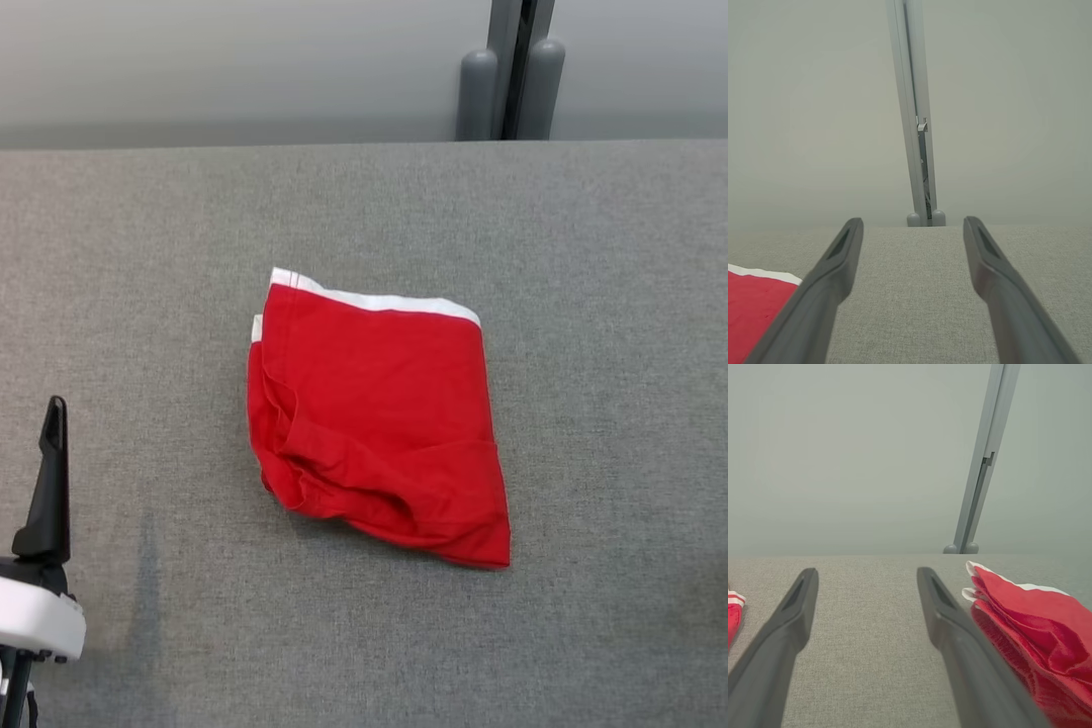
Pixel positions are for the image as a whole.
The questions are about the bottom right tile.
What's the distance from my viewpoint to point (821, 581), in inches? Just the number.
13.5
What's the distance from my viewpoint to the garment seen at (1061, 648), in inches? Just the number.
6.8
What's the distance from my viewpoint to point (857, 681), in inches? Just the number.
8.3
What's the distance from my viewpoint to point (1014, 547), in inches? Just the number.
33.4
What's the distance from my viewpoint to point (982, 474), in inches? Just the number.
28.1
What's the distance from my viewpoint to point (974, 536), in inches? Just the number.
31.7
